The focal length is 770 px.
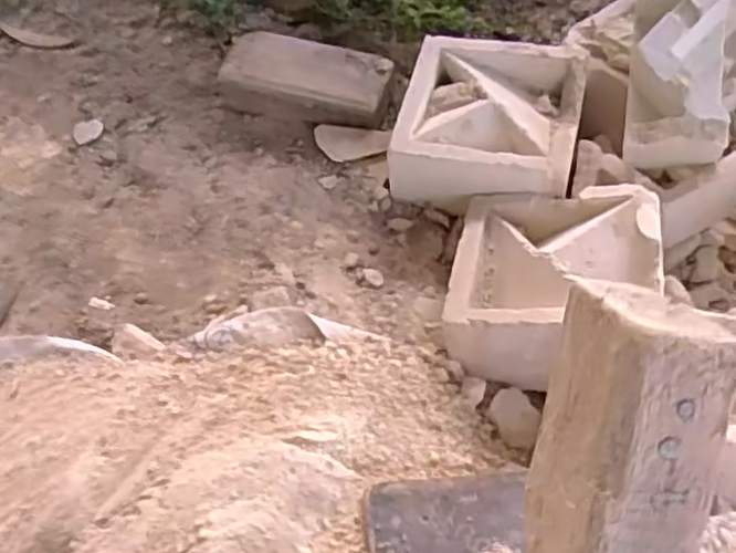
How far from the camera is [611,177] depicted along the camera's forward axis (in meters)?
0.87

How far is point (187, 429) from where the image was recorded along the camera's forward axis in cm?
67.9

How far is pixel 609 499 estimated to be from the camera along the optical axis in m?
0.32

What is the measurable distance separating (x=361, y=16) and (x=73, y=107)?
1.371ft

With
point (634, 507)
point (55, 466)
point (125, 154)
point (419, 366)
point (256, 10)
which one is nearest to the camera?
point (634, 507)

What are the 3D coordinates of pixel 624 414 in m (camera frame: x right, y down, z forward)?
(0.104, 0.056, 0.314)

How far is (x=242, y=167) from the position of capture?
940mm

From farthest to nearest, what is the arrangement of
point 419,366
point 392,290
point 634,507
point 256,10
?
point 256,10
point 392,290
point 419,366
point 634,507

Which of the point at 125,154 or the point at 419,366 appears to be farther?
the point at 125,154

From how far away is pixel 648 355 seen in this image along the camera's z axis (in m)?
0.31

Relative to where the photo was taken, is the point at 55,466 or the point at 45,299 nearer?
the point at 55,466

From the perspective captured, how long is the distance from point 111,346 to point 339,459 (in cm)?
27.7

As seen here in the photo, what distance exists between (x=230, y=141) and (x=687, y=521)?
0.79 meters

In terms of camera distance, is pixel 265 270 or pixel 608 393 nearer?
pixel 608 393

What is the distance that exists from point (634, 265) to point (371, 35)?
535mm

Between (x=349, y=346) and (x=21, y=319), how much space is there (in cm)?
34.7

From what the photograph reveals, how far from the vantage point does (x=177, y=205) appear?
904 mm

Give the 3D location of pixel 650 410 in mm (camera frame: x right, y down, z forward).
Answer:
(113, 53, 308)

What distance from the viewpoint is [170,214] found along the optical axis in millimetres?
898

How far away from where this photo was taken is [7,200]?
0.92 metres

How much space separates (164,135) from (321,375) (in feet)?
1.40

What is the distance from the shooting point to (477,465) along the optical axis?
0.69 metres

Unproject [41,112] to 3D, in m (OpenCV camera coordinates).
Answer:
(-0.423, -0.213, 1.003)
